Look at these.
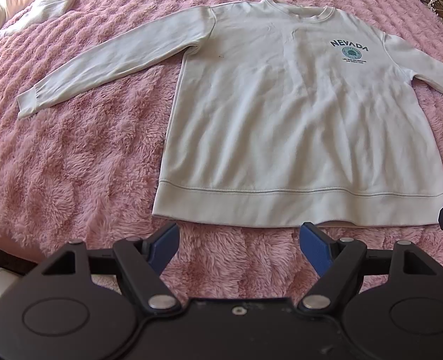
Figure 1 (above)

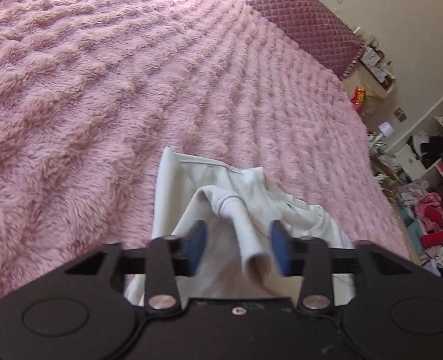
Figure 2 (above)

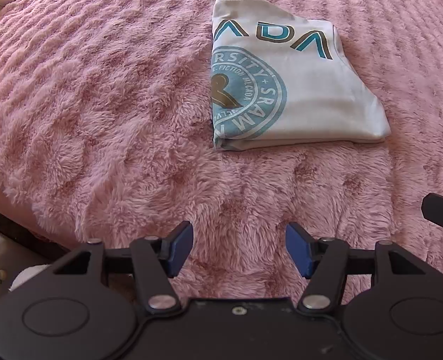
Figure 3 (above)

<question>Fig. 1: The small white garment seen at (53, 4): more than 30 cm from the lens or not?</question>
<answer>yes</answer>
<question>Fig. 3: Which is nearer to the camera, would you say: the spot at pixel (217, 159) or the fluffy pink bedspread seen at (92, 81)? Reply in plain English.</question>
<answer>Should be the spot at pixel (217, 159).</answer>
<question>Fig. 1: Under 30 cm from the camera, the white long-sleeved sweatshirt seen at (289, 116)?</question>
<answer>no</answer>
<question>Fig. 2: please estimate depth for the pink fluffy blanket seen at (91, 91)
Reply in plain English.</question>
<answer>About 35 cm from the camera.</answer>
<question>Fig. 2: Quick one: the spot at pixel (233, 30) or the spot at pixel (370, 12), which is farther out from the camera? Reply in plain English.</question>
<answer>Looks like the spot at pixel (370, 12).</answer>
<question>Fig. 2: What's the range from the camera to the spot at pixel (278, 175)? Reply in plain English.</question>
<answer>Depth: 51 cm.</answer>
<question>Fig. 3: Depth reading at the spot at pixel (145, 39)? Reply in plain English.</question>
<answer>42 cm or so.</answer>
